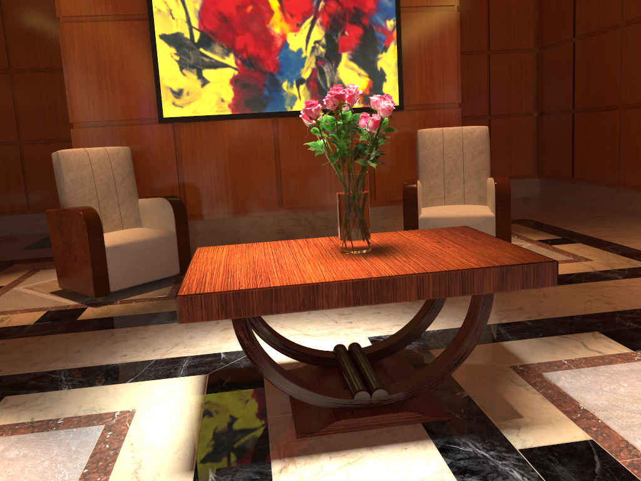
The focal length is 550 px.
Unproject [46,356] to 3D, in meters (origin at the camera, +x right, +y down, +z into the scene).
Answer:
(-1.30, 0.65, 2.63)

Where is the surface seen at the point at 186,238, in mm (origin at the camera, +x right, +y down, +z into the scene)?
(-946, 141, 3924)

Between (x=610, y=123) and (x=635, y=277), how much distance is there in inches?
118

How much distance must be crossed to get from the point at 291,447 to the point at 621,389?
3.94 ft

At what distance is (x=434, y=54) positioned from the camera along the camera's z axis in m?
4.67

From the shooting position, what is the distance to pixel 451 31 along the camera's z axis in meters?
4.66

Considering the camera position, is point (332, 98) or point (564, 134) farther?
point (564, 134)

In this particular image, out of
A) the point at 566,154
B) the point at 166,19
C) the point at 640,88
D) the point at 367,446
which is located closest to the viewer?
the point at 367,446

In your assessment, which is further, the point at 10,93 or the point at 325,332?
the point at 10,93

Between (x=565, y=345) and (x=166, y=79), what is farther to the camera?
(x=166, y=79)

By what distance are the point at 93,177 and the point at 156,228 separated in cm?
55

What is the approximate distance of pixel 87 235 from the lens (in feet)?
11.1

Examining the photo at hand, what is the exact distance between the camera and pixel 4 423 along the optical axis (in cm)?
200

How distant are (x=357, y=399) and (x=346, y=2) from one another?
3501 mm

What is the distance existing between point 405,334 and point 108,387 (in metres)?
1.22

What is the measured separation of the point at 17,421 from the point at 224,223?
9.06 feet

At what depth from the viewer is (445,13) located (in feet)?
15.2

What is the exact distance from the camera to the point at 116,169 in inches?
156

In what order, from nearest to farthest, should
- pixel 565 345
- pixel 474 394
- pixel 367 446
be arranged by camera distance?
pixel 367 446, pixel 474 394, pixel 565 345

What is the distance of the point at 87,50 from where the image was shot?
430cm

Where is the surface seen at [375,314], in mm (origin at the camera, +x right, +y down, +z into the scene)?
(296, 512, 2967)

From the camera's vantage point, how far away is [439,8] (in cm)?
464

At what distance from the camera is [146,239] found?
3.69 meters
